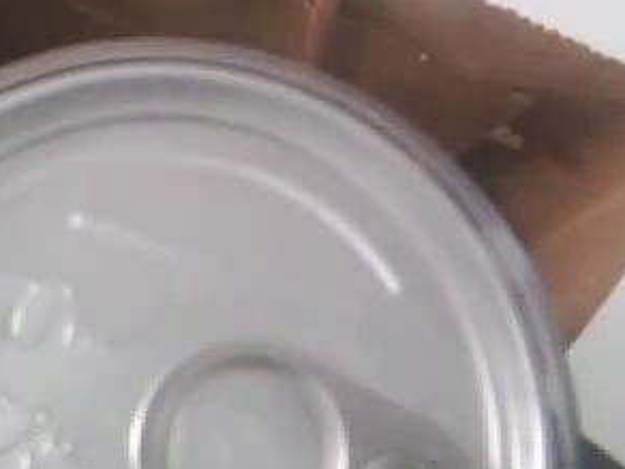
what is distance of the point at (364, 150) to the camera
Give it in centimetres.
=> 12
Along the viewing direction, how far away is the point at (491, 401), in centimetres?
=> 11
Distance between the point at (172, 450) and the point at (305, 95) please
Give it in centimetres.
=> 4
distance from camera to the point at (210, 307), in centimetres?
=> 11
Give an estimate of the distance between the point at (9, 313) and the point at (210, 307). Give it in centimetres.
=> 2
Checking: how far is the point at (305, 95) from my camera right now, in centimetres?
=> 11
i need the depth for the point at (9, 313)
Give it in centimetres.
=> 11
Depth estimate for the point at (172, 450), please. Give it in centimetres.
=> 10
